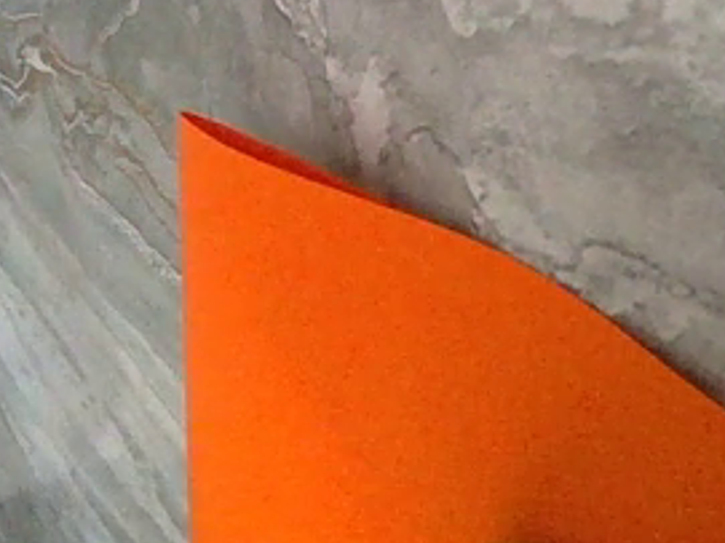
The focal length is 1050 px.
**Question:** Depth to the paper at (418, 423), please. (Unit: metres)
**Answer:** 0.097 metres

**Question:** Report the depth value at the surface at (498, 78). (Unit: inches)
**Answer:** 3.3 inches

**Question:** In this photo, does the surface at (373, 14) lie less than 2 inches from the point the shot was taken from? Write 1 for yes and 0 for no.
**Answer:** 0

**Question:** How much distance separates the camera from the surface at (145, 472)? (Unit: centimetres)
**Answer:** 16.5 centimetres

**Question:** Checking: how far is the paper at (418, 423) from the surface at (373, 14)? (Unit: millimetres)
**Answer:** 38 millimetres

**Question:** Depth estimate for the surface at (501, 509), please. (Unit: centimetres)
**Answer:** 9.1 centimetres

